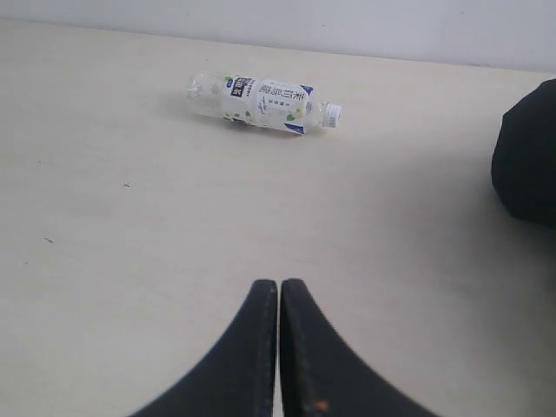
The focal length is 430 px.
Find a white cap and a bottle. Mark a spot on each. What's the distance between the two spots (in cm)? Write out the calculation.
White cap: pixel (333, 110), depth ~ 55.4 cm
Bottle: pixel (263, 103), depth ~ 55.8 cm
Difference in the image plane ~ 9.1 cm
Depth difference = 55.8 - 55.4 = 0.4 cm
Total distance = sqrt(difference in the image plane**2 + depth difference**2) = sqrt(9.1**2 + 0.4**2) = 9.1 cm
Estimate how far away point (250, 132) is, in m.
0.596
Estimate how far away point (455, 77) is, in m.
0.678
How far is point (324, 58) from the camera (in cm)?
73.5
